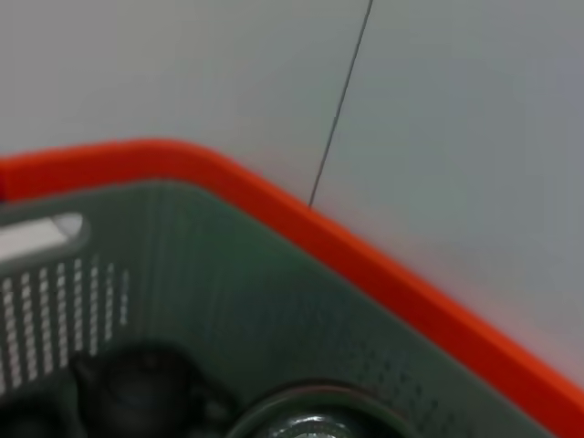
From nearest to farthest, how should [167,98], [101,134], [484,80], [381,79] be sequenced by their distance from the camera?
[484,80]
[381,79]
[167,98]
[101,134]

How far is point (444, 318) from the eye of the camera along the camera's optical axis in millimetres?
266

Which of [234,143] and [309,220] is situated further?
[234,143]

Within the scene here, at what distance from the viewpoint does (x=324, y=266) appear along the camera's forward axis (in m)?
0.304

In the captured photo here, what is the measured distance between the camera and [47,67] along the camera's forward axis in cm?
46.9

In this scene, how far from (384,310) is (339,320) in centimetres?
3.1

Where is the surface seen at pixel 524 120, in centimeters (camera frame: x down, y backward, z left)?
(-4.1, -23.1, -9.4)

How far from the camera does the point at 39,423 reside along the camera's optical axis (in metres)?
0.353

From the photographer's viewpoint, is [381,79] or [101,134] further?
[101,134]

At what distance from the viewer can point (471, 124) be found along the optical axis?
0.811 feet

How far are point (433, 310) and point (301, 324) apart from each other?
8.8 centimetres

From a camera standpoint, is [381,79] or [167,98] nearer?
[381,79]

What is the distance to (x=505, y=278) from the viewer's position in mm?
255

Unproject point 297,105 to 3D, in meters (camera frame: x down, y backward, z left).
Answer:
(-0.065, -0.311, 0.001)

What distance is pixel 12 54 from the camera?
50.4cm

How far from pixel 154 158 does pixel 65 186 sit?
0.052 meters

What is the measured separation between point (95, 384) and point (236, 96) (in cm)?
20.4

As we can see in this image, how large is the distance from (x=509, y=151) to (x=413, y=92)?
53mm

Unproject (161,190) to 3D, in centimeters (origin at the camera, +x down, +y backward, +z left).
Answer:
(-1.8, -33.7, 8.3)

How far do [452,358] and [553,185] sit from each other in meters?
0.094

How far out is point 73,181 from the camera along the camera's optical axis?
0.305 meters

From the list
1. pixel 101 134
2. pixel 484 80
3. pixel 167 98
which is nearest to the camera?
pixel 484 80

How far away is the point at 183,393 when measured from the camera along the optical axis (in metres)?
0.367
